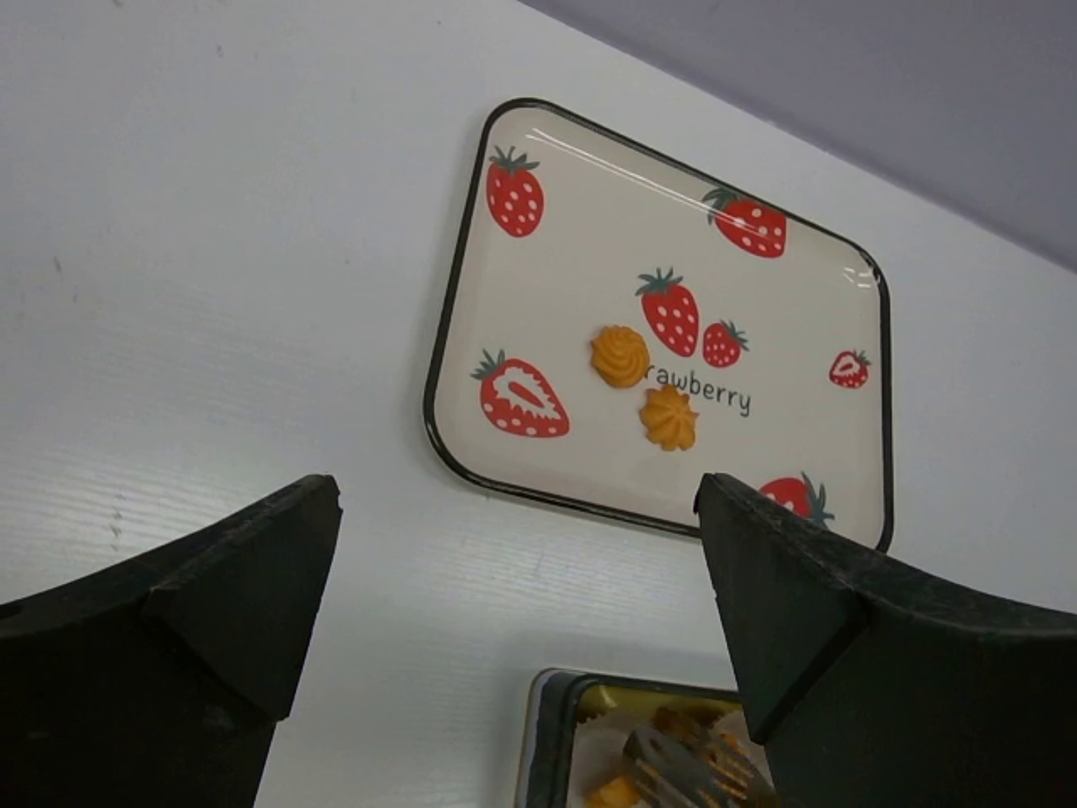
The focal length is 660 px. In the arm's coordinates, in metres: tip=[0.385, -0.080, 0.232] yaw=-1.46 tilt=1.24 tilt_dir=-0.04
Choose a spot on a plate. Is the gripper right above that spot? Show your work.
Plate: at (572, 236)
Going straight down, the gripper lands at: (367, 565)
Error right in the picture ≈ 0.116 m
Error up in the picture ≈ 0.217 m
Picture right, in the arm's axes = (cos(yaw), sin(yaw)) = (cos(-1.46), sin(-1.46)) = (0.111, -0.994)
Picture up, in the arm's axes = (-sin(yaw), cos(yaw)) = (0.994, 0.111)
Move = error right × picture right + error up × picture up = 0.116 × (0.111, -0.994) + 0.217 × (0.994, 0.111) = (0.229, -0.091) m
Goal = tip + move = (0.385, -0.080) + (0.229, -0.091) = (0.614, -0.171) m
Distance to move = √(0.229² + (-0.091)²) = 0.246 m
Lined up (within 0.02 m)? 0.246 ≥ 0.02, so no
